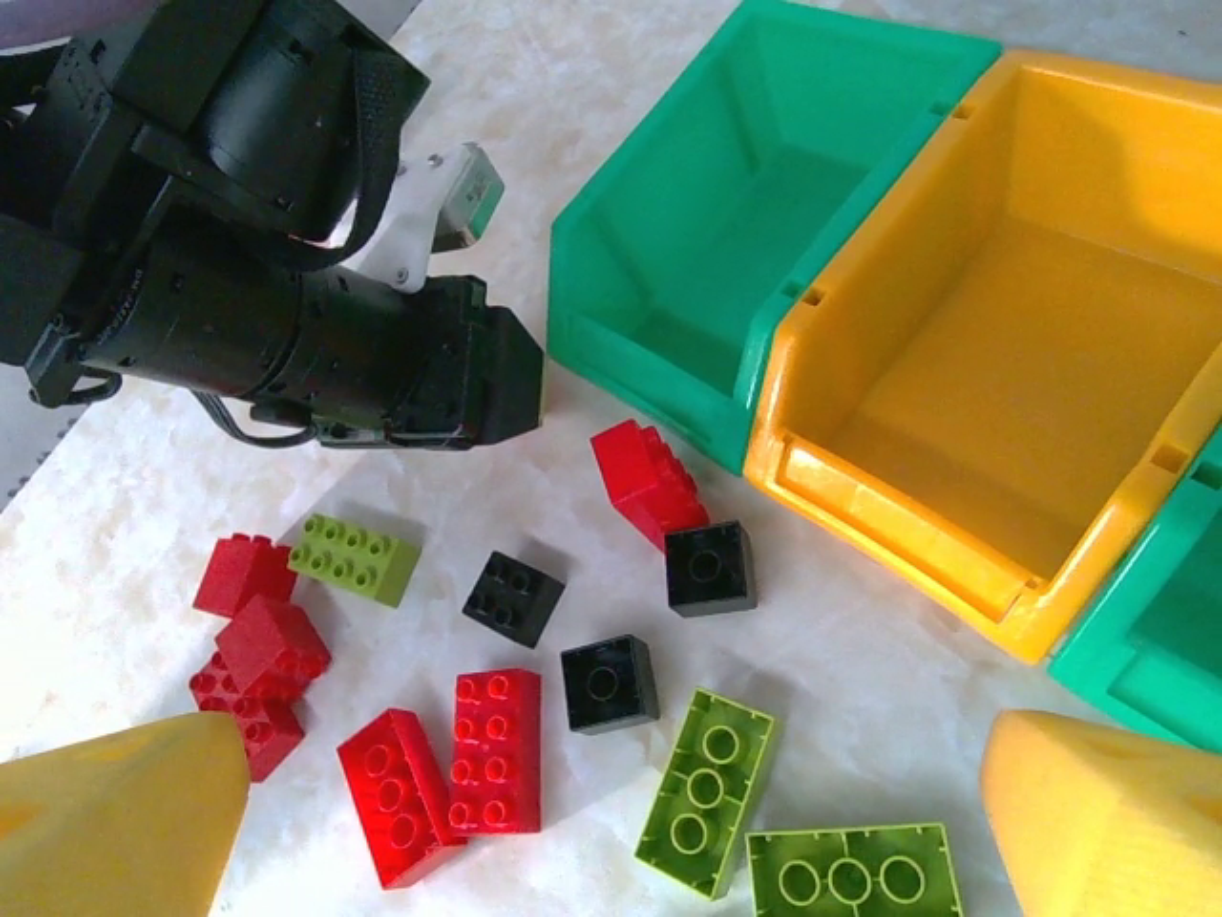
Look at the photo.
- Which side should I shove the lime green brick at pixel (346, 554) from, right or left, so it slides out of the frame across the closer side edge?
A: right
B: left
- A: right
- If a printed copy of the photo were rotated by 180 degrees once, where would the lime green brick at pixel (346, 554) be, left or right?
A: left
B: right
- B: right
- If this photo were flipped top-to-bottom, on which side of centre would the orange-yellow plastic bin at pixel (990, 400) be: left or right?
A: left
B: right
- B: right
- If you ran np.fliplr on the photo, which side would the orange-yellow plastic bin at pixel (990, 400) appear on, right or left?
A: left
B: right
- A: left
